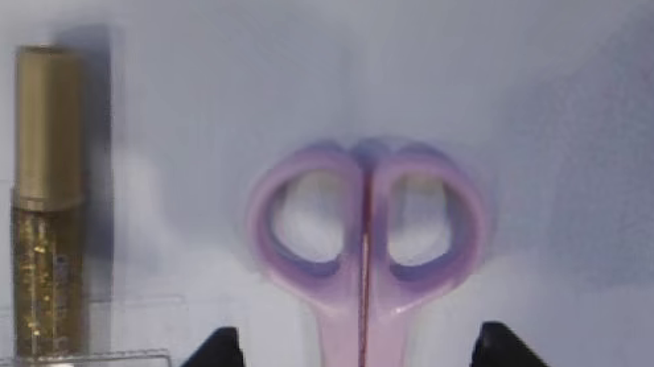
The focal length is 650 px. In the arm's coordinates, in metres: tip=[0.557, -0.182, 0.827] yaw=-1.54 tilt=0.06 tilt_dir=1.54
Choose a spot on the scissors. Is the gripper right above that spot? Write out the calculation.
Scissors: at (362, 295)
Going straight down, the gripper lands at: (360, 262)
Gap right in the image ≈ 0.001 m
Gap up in the image ≈ -0.009 m
Image right, in the arm's axes = (cos(yaw), sin(yaw)) = (cos(-1.54), sin(-1.54)) = (0.031, -1.000)
Image up, in the arm's axes = (-sin(yaw), cos(yaw)) = (1.000, 0.031)
Move = gap right × image right + gap up × image up = 0.001 × (0.031, -1.000) + (-0.009) × (1.000, 0.031) = (-0.009, -0.001) m
Goal = tip + move = (0.557, -0.182) + (-0.009, -0.001) = (0.548, -0.183) m
Distance to move = √((-0.009)² + (-0.001)²) = 0.009 m
Lined up (within 0.02 m)? 0.009 < 0.02, so yes
